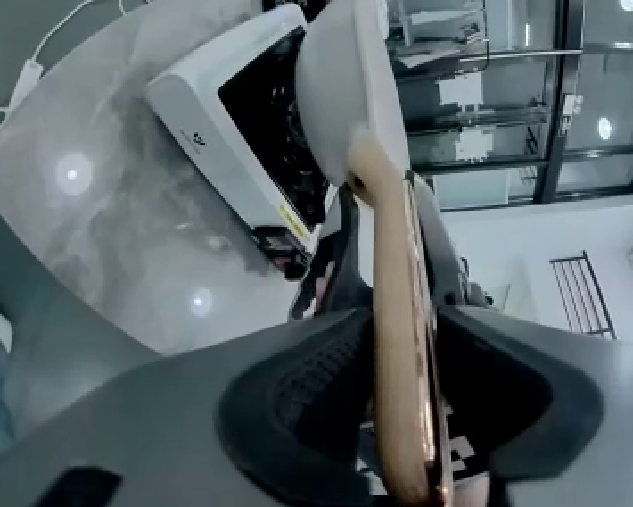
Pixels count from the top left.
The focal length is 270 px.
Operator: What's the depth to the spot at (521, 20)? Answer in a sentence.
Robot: From the lens, the spot at (521, 20) is about 1.43 m away.
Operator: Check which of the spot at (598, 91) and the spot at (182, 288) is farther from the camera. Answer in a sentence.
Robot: Checking the spot at (598, 91) against the spot at (182, 288), the farther from the camera turns out to be the spot at (598, 91).
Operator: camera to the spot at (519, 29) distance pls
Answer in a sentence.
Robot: The camera depth at the spot at (519, 29) is 1.51 m.
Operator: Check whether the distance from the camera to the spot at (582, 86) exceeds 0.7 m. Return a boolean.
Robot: true
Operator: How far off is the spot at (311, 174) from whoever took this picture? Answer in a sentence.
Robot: The z-distance from the camera to the spot at (311, 174) is 0.34 m.
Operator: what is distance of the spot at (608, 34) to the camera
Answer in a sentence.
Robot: The range from the camera to the spot at (608, 34) is 1.05 m.
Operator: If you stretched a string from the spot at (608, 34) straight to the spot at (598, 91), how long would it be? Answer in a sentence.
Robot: The segment joining the spot at (608, 34) and the spot at (598, 91) has a length of 0.74 m.
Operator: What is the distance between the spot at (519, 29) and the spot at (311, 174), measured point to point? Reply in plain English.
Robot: Straight-line distance, the spot at (519, 29) to the spot at (311, 174): 3.04 m.
